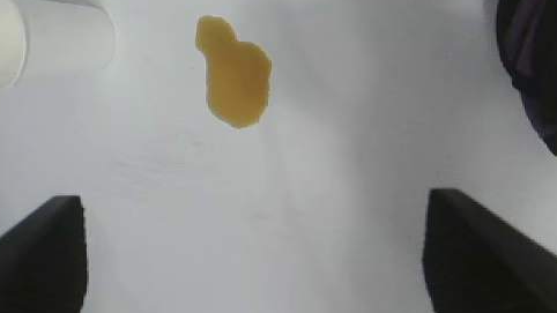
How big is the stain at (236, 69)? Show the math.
Real size ≈ 6.7 cm
Endpoints: (227, 22), (248, 125)
Size in pixels = √((248 − 227)² + (125 − 22)²) = 105 px
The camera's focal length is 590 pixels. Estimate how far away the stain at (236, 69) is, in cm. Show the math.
Distance from the camera = focal length × real size ÷ size in pixels = 590 × 6.7 ÷ 105 = 37.6 cm
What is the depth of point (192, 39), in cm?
39.8
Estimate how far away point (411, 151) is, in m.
0.303
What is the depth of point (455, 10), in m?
0.285
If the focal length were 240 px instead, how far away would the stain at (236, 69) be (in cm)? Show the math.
Distance from the camera = focal length × real size ÷ size in pixels = 240 × 6.7 ÷ 105 = 15.3 cm
